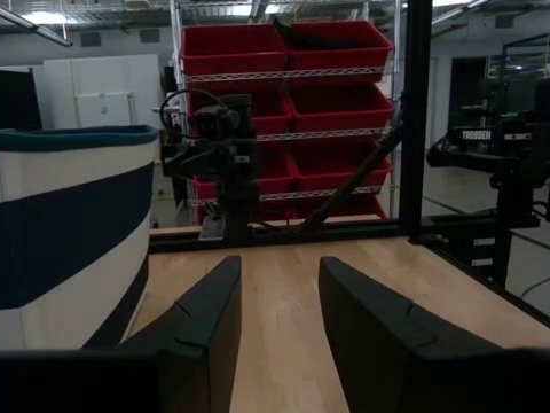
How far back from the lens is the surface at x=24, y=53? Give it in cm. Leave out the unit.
428.9
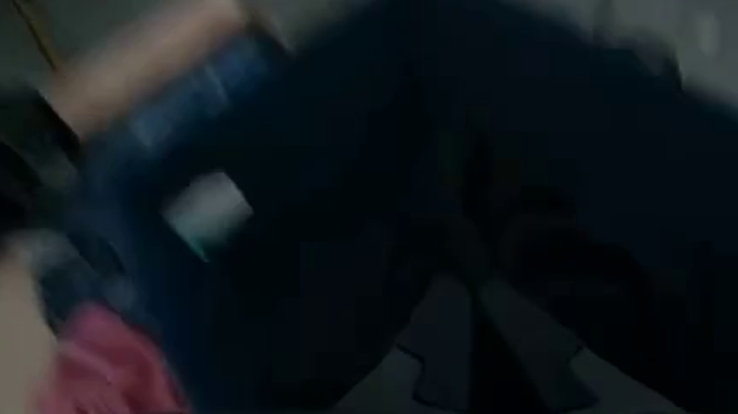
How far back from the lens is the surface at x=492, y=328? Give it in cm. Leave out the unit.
8.1
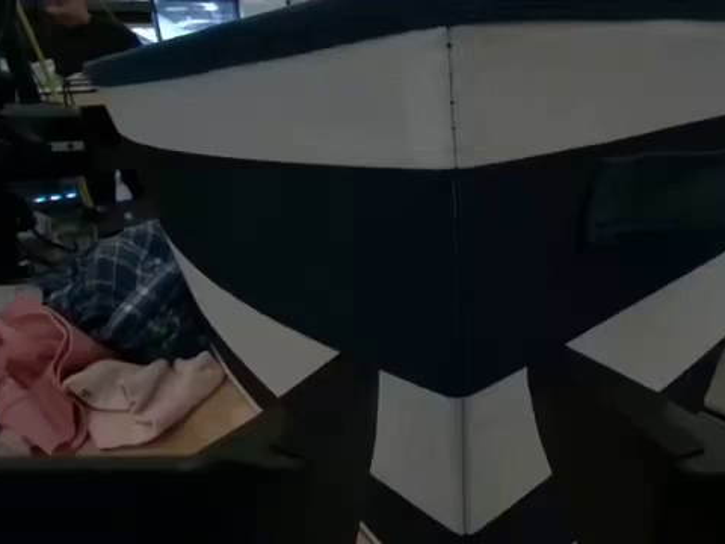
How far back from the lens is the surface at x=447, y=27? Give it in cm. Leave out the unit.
7.1
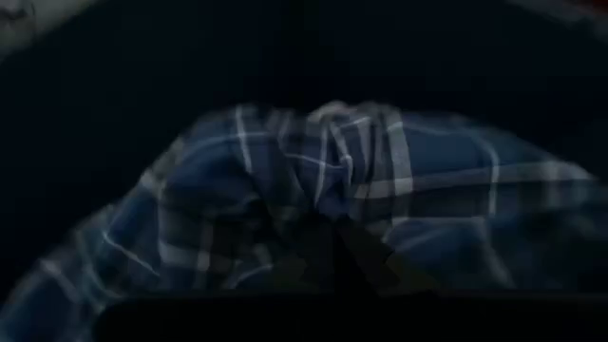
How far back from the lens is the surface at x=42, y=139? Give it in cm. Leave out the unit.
16.2
